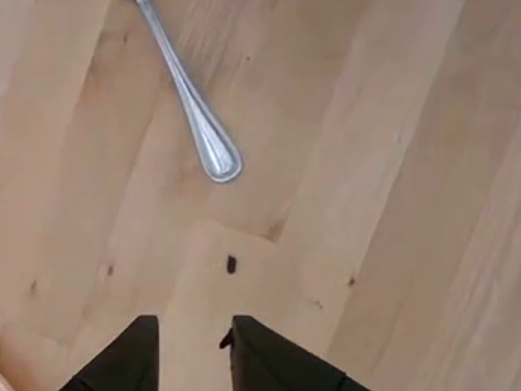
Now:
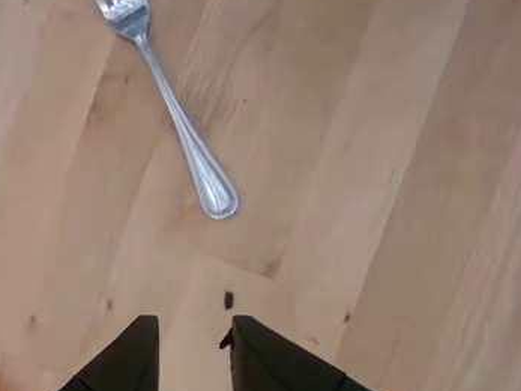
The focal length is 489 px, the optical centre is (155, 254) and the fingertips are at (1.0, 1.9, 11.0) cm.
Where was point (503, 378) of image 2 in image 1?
[509, 340]
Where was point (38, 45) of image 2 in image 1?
[33, 4]
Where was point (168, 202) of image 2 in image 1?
[169, 164]
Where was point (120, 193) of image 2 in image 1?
[120, 156]
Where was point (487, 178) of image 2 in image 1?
[499, 133]
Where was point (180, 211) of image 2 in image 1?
[182, 173]
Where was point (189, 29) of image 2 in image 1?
out of view
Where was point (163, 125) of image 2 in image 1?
[164, 84]
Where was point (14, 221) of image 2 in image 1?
[12, 187]
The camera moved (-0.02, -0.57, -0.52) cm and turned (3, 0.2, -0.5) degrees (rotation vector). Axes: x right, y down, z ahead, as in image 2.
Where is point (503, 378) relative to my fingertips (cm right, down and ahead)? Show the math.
Same point in image 1: (509, 340)
Lens distortion: small
With the camera's turn undone = (509, 340) rotated by (-3, -0.2, 0.5) degrees = (509, 370)
Parallax in y = 370 - 378 = -8 px, too small to triangulate
Depth ≈ 25.9 cm
Right of the camera ≈ 18.7 cm
Down from the camera ≈ 6.6 cm
Offset = (right, down, depth) - fingertips = (18.7, 6.6, 25.9) - (1.0, 1.9, 11.0) = (17.7, 4.7, 14.9) cm
Between the fingers? no
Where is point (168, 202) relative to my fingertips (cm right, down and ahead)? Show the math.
Same point in image 1: (169, 164)
Lens distortion: small, but there's too little parallax to triangulate reliably
Depth ≈ 29.4 cm
Right of the camera = (x - centre x) * depth / focal length = (168 - 155) * 29.4 / 489 = 0.8 cm
Down from the camera = (y - centre y) * depth / focal length = (202 - 254) * 29.4 / 489 = -3.1 cm
Offset = (right, down, depth) - fingertips = (0.8, -3.1, 29.4) - (1.0, 1.9, 11.0) = (-0.2, -5.0, 18.4) cm
Between the fingers? no
